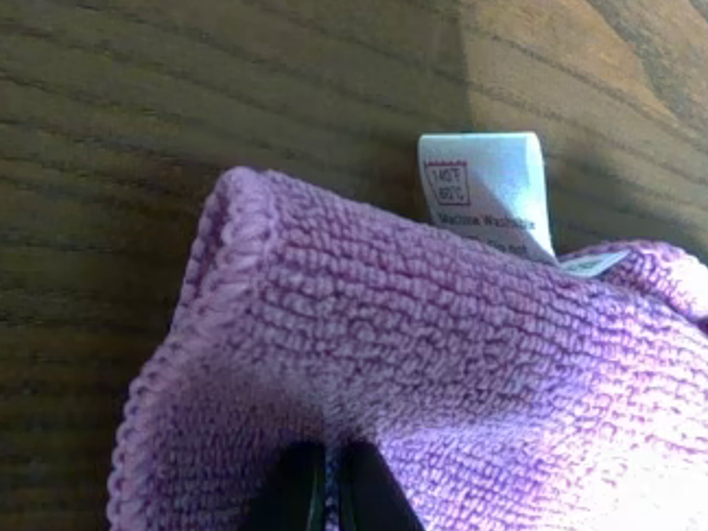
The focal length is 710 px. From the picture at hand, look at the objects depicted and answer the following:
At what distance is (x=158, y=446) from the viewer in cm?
8.0

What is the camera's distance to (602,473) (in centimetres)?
12.9

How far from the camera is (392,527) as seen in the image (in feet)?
0.231

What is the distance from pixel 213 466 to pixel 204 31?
0.165 ft

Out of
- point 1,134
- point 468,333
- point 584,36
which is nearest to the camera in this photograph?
point 1,134

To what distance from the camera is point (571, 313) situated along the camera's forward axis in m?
0.107

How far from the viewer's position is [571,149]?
12.4cm

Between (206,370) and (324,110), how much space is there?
0.035 metres

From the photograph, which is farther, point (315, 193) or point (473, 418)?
point (473, 418)

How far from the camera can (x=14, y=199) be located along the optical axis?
0.223 ft

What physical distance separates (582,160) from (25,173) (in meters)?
0.094

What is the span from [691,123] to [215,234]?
0.372 feet

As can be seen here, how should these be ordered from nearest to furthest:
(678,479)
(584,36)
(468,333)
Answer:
(468,333)
(584,36)
(678,479)

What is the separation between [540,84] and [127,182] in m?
0.071

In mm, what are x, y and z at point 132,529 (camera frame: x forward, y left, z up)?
(81, 25, -30)

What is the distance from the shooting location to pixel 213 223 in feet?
0.260

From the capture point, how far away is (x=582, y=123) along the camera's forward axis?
0.409 feet

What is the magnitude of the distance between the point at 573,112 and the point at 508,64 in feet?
0.065

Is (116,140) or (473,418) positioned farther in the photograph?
(473,418)

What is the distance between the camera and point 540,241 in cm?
11.0

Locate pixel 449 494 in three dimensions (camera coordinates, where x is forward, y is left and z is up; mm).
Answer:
(111, -14, -35)

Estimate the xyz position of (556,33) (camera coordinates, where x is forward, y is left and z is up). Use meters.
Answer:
(0.115, -0.033, 0.038)
